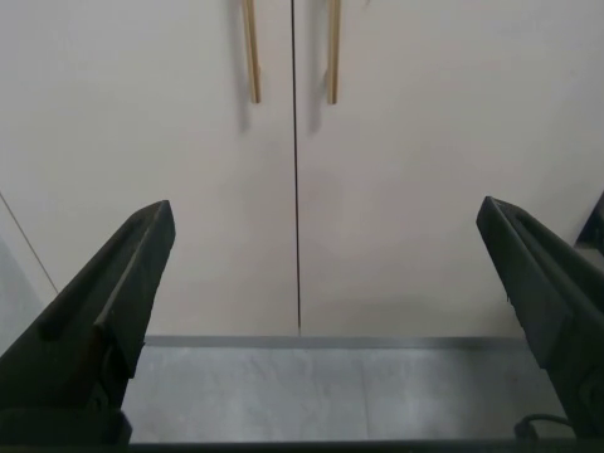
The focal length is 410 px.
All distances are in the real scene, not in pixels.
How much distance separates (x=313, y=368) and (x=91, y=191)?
1.792 ft

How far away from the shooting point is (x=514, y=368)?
0.831 meters

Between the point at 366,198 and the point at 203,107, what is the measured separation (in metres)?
0.239

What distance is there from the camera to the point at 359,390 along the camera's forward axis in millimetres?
799

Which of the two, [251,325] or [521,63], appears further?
[251,325]

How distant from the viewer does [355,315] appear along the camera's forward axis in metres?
0.726

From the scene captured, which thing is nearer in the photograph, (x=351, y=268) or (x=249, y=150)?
(x=249, y=150)

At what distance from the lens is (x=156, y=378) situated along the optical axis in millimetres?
818

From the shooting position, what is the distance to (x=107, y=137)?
486mm

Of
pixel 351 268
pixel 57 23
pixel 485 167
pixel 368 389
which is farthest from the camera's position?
pixel 368 389

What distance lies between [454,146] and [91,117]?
1.425 feet

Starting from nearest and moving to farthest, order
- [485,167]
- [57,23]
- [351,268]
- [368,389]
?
[57,23] < [485,167] < [351,268] < [368,389]

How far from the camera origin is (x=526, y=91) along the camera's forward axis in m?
0.454

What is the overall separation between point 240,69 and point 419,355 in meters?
0.686

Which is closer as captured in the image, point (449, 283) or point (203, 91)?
point (203, 91)

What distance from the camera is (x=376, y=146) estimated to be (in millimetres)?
500

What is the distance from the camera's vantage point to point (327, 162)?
0.514 m

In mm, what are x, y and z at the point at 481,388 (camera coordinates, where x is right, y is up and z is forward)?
(356, -321, 800)

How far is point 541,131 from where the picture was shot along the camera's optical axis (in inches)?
19.13

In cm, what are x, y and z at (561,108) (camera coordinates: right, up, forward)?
(29.9, 13.6, 46.7)

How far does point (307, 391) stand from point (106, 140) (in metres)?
0.586

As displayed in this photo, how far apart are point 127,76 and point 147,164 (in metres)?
0.112

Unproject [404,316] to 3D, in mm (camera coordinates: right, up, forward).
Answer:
(184, -162, 730)
